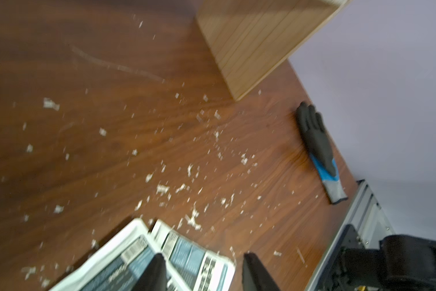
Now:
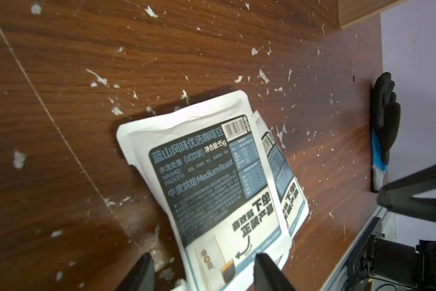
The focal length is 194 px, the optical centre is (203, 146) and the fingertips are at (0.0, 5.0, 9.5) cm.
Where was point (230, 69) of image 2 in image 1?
[129, 203]
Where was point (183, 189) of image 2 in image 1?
out of view
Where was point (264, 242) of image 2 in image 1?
out of view
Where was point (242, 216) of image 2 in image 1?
out of view
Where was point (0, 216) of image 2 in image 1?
out of view
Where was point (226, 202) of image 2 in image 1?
out of view
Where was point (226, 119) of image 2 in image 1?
[125, 248]
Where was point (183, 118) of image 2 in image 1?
[92, 264]
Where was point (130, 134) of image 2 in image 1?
out of view
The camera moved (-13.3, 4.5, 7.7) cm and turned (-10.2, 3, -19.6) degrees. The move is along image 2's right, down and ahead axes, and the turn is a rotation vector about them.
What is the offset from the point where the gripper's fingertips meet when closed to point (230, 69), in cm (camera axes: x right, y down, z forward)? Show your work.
Match in image 1: (129, 203)
Lens distortion: small
Corrected for the turn = (129, 203) rotated by (10.2, -3, 19.6) degrees = (110, 139)
Parallax in x = 110 − 230 = -120 px
Pixels from centre = 110 − 203 = -93 px
Depth = (focal length × move right − pixels from centre × move ahead) ÷ parallax = (194 × (-13.3) − (-93) × 7.7) ÷ (-120) = (-2580.2 − (-716.1)) ÷ (-120) = -1864.1 ÷ (-120) = 15.5 cm
Right of the camera ≈ 2.2 cm
Down from the camera ≈ -5.8 cm
Offset = (right, down, depth) − fingertips = (2.2, -5.8, 15.5) − (0.0, 5.0, 9.5) = (2.2, -10.8, 6.0) cm
Would closing now pinch that exact spot? no
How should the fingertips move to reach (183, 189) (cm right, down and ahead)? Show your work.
Match in image 1: out of view, so can't triangulate
Depth by eye ≈ 11.2 cm
Right of the camera ≈ -1.1 cm
Down from the camera ≈ 2.3 cm
Offset = (right, down, depth) − fingertips = (-1.1, 2.3, 11.2) − (0.0, 5.0, 9.5) = (-1.1, -2.7, 1.7) cm
Would closing now pinch that exact spot? no
